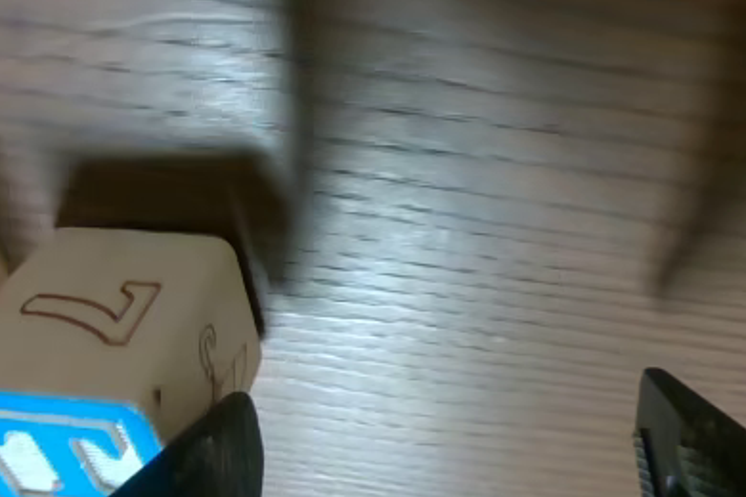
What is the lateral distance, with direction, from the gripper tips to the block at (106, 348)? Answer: Estimate: 41 mm left.
